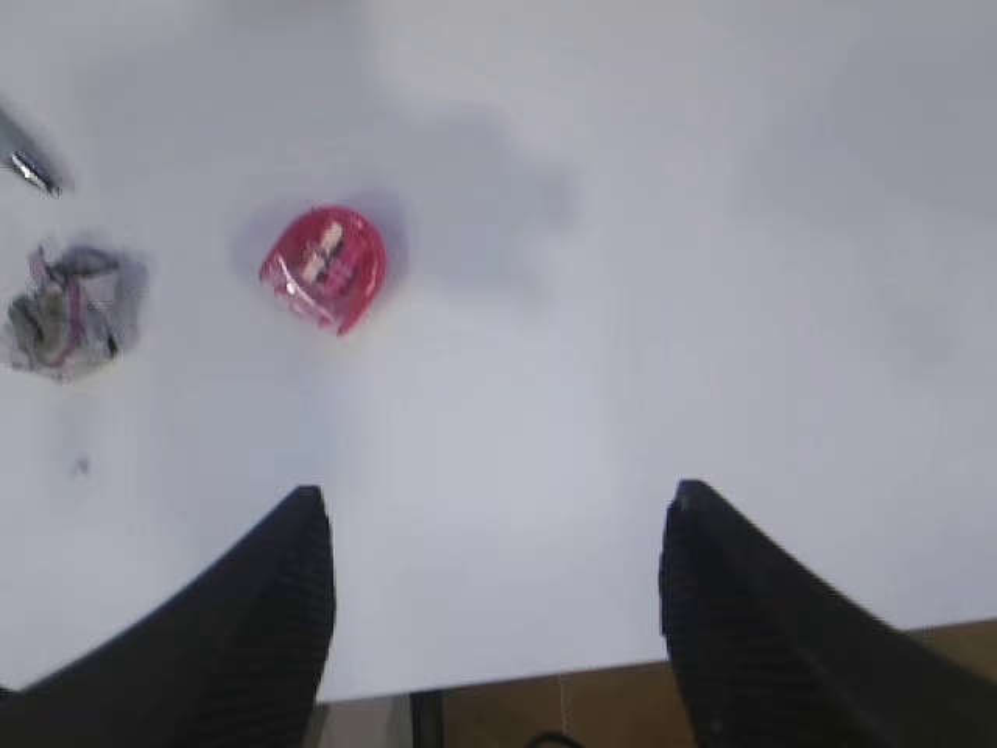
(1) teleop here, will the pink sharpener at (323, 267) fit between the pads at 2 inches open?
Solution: Yes
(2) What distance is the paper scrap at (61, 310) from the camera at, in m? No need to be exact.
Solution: About 0.25 meters.
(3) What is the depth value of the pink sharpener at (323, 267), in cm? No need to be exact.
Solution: Roughly 26 centimeters.
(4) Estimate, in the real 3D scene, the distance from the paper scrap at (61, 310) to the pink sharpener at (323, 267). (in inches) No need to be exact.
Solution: It's about 3 inches.
